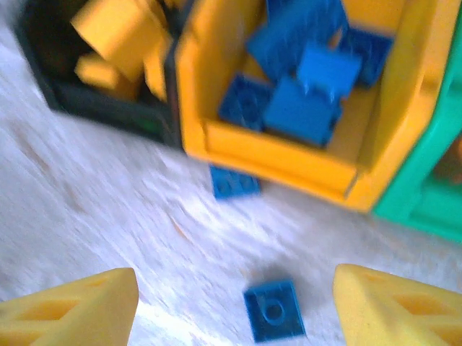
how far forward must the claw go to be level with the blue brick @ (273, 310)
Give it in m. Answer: 0.050m
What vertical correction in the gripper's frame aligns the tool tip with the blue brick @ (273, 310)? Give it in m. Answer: Down by 0.077m
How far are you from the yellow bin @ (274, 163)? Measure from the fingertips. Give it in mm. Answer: 89mm
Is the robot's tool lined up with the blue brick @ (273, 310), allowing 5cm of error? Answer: No
